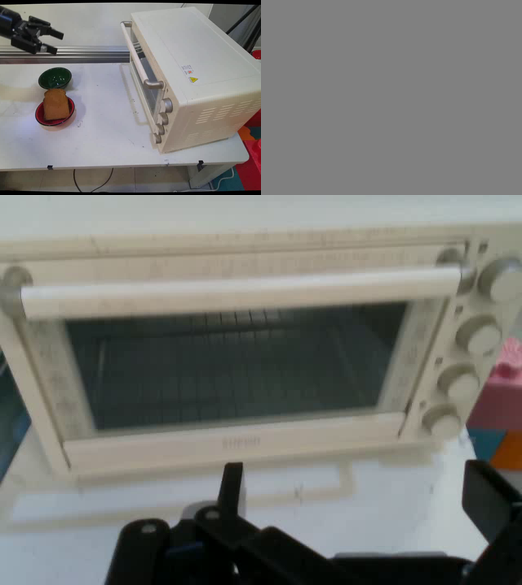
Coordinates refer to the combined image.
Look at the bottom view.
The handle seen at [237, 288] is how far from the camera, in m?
0.381
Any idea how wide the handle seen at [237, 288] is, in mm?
24
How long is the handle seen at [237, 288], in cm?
32.9
